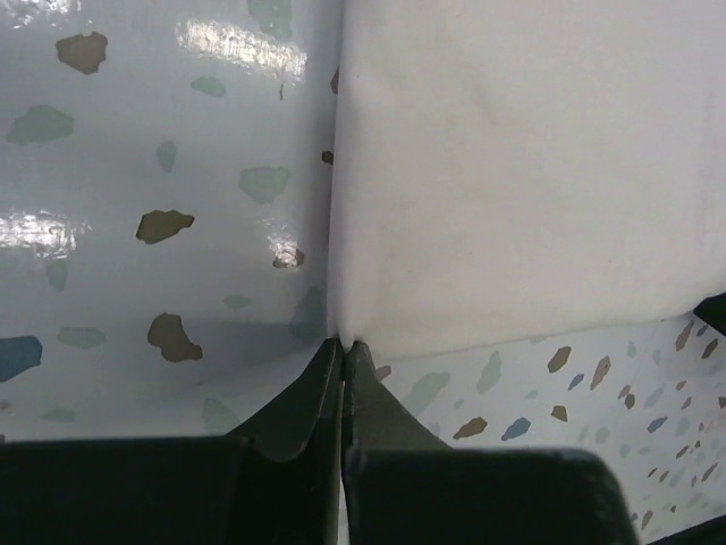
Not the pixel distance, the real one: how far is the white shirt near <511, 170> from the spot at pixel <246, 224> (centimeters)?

I'd say 9.6 cm.

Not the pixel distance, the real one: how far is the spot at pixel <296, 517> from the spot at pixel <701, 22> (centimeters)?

I'd say 22.9 cm.

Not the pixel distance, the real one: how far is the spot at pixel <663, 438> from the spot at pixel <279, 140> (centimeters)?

I'd say 32.7 cm.

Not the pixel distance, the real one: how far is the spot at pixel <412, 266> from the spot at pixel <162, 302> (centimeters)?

I'd say 8.2 cm.

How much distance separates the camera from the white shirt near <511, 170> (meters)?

Maybe 0.161 m.

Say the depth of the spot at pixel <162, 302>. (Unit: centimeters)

I'd say 13.0 cm.

